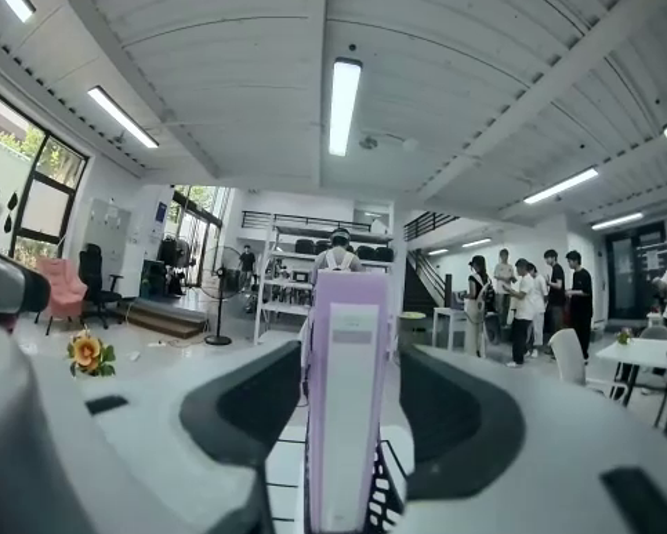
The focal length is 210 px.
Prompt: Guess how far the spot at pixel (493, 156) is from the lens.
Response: 2.10 m

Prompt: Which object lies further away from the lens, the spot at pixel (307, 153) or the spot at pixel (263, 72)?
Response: the spot at pixel (307, 153)

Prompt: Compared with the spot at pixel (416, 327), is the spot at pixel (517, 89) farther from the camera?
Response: nope

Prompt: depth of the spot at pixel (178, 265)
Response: 4.64 m

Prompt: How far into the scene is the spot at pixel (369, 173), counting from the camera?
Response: 3.13 m

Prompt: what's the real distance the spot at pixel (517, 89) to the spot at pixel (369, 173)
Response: 2.33 m

